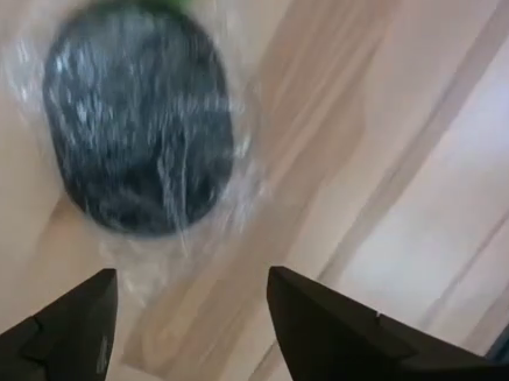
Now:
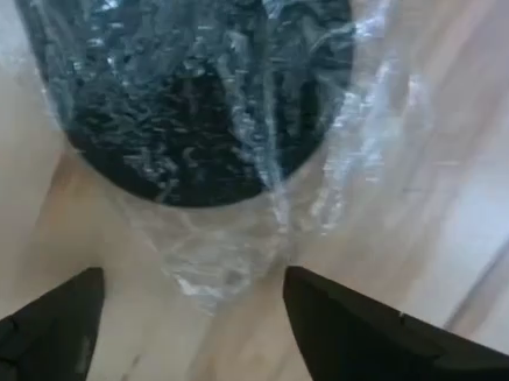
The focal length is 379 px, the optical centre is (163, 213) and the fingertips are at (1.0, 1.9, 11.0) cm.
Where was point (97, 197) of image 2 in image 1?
[79, 227]
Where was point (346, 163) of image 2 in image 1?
[225, 222]
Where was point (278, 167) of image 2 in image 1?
[186, 216]
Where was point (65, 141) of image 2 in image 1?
[63, 189]
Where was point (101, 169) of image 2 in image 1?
[83, 209]
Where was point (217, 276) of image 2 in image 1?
[148, 281]
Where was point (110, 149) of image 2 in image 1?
[90, 197]
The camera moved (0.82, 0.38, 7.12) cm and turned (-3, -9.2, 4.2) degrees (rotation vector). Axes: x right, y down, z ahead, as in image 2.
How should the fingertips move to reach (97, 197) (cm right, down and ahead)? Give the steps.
Match in image 1: (79, 227)
Lens distortion: small
With the camera's turn undone = (79, 227) rotated by (3, 9.2, -4.2) degrees = (142, 211)
Shift in x = 142 - 97 = 45 px
Pixels from centre = 142 - 163 = -21 px
Depth = (focal length * move right - pixels from centre * move ahead) / shift = (379 * 0.82 - (-21) * 7.12) / 45 = (310.78 - (-149.52)) / 45 = 460.3 / 45 = 10.2 cm
Right of the camera = (x - centre x) * depth / focal length = (97 - 163) * 10.2 / 379 = -1.8 cm
Down from the camera = (y - centre y) * depth / focal length = (197 - 213) * 10.2 / 379 = -0.4 cm
Offset = (right, down, depth) - fingertips = (-1.8, -0.4, 10.2) - (1.0, 1.9, 11.0) = (-2.8, -2.3, -0.8) cm
Is that point where the fingertips would close? no
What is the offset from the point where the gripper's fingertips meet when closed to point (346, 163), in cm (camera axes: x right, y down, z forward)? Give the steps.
Match in image 1: (225, 222)
Lens distortion: small
With the camera's turn undone = (225, 222) rotated by (3, 9.2, -4.2) degrees = (290, 195)
Shift in x = 290 - 346 = -56 px
Pixels from centre = 290 - 163 = 127 px
Depth = (focal length * move right - pixels from centre * move ahead) / shift = (379 * 0.82 - 127 * 7.12) / (-56) = (310.78 - 904.24) / (-56) = -593.46 / (-56) = 10.6 cm
Right of the camera = (x - centre x) * depth / focal length = (346 - 163) * 10.6 / 379 = 5.1 cm
Down from the camera = (y - centre y) * depth / focal length = (163 - 213) * 10.6 / 379 = -1.4 cm
Offset = (right, down, depth) - fingertips = (5.1, -1.4, 10.6) - (1.0, 1.9, 11.0) = (4.1, -3.3, -0.4) cm
Is that point where the fingertips would close? no
